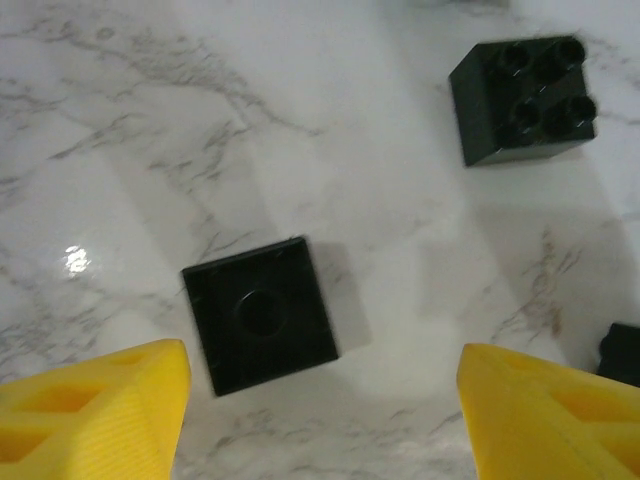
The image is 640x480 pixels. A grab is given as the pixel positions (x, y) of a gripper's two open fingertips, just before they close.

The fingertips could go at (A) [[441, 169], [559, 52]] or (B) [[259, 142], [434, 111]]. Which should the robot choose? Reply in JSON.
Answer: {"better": "A", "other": "misses"}

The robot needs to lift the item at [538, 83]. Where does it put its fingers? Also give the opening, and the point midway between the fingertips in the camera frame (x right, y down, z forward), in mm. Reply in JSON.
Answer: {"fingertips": [[417, 130], [594, 93]], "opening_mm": 61, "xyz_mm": [60, -40, 122]}

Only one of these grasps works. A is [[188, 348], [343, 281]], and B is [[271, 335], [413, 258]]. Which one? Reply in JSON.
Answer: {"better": "A", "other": "finger_hits_object"}

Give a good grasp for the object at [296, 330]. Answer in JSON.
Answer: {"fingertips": [[169, 336], [355, 280]]}

